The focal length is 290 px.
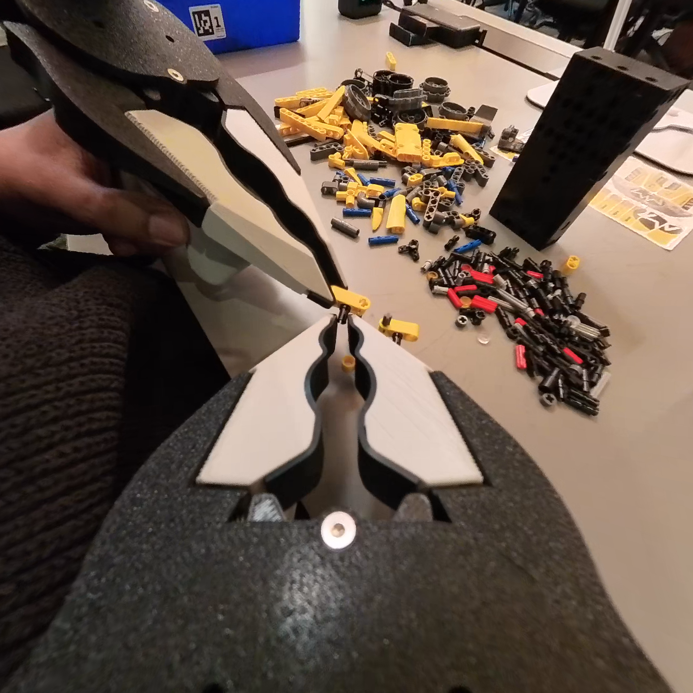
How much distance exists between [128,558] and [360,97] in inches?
16.43

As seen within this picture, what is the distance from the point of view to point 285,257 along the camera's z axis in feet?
0.42

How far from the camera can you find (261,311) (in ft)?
0.63

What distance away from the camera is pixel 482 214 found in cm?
25.7

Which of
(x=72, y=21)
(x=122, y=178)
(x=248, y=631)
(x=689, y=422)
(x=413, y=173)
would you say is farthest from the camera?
(x=413, y=173)

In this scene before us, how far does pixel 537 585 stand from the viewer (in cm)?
4.5

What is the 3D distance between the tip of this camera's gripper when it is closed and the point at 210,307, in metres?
0.10

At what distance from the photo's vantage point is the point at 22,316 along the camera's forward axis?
0.10m

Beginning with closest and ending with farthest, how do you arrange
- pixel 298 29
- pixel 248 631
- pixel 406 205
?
pixel 248 631, pixel 406 205, pixel 298 29

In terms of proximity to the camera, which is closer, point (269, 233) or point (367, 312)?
point (269, 233)

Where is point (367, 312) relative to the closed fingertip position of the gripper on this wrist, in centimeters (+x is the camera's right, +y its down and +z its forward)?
(1.4, -0.8, 4.5)

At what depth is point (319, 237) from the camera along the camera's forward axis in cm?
14.3

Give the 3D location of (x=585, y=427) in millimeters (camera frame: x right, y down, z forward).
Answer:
(136, 46, 165)

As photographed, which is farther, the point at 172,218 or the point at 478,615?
the point at 172,218

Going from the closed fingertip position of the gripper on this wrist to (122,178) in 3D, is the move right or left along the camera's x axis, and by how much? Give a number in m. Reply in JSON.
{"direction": "left", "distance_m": 0.111}

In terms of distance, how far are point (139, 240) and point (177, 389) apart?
7.8 cm

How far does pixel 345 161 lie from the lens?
28.0 cm

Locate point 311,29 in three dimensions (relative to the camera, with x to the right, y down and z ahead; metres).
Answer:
(-0.057, -0.515, 0.473)

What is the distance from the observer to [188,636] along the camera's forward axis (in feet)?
0.13

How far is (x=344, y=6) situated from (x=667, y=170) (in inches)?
22.28

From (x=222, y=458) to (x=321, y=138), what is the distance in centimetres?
32.8

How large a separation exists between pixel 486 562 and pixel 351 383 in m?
0.12

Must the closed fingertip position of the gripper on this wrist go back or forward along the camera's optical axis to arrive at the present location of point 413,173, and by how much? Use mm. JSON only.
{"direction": "forward", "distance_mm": 117}

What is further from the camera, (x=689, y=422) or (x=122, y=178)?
(x=689, y=422)

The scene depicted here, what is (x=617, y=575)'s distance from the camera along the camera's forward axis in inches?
5.13

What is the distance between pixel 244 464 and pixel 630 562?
0.18m

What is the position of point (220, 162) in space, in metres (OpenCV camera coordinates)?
(-0.053, -0.077, 0.122)
